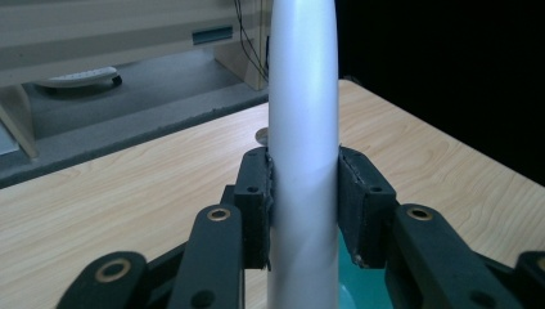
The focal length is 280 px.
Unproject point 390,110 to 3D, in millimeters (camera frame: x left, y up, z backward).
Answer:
(-211, 80, -500)

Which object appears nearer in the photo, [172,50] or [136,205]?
[136,205]

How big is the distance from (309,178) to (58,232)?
1.031ft

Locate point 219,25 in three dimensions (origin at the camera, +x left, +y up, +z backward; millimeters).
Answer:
(253, 611, -1312)

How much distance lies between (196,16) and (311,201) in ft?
4.43

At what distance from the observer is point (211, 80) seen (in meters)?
1.72

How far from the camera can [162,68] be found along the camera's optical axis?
5.920 ft

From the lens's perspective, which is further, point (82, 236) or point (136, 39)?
point (136, 39)

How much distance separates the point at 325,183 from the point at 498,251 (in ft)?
1.05

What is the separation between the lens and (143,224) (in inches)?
11.80

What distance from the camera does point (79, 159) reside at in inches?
45.68

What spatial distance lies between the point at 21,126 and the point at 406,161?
1.42 meters

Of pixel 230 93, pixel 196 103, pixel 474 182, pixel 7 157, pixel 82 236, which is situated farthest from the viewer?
pixel 230 93

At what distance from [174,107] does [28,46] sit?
24.54 inches

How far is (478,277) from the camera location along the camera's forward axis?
50 millimetres

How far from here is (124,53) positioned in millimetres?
1144

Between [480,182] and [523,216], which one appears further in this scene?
[480,182]

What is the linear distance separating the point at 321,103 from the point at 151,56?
131.7 cm

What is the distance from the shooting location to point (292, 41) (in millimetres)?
90

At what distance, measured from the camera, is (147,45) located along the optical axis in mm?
1179

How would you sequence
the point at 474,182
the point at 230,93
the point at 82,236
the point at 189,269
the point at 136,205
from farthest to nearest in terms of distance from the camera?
the point at 230,93 > the point at 474,182 > the point at 136,205 > the point at 82,236 > the point at 189,269

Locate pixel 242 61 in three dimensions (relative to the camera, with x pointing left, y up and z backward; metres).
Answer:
(0.181, 0.555, -1.656)

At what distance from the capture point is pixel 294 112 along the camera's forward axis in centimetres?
9.0
